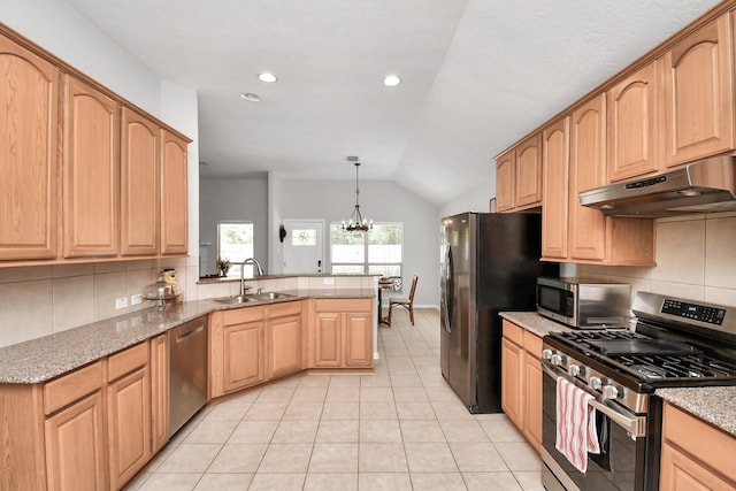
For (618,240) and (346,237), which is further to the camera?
(346,237)

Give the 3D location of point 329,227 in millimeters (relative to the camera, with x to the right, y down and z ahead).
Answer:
(-877, -419, 7852)

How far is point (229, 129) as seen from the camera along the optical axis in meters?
4.51

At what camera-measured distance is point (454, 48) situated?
8.50 ft

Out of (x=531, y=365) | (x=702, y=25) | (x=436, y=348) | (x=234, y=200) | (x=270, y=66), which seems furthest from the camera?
(x=234, y=200)

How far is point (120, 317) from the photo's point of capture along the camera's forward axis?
8.45 feet

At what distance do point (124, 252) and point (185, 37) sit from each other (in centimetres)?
162

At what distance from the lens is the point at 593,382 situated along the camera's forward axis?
1580 mm

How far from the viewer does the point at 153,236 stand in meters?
2.62

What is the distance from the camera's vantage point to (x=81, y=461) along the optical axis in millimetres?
1611

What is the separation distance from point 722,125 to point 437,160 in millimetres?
3914

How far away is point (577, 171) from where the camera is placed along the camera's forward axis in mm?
2234

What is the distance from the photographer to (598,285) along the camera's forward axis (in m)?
2.22

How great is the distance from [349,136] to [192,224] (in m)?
2.43

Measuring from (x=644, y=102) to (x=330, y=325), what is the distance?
3.17 metres

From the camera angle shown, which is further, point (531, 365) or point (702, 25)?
point (531, 365)

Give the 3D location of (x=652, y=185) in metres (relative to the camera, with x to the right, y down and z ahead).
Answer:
(1.23, -0.26, 1.48)

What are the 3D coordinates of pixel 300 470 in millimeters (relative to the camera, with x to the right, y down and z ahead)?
(-426, 1427, 2184)

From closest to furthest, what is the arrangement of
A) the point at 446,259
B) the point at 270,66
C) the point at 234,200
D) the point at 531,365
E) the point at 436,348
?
the point at 531,365
the point at 270,66
the point at 446,259
the point at 436,348
the point at 234,200

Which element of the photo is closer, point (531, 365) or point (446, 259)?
point (531, 365)

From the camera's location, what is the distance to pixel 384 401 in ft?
10.4

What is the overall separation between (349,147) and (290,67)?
96.4 inches

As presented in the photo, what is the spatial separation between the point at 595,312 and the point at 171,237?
125 inches
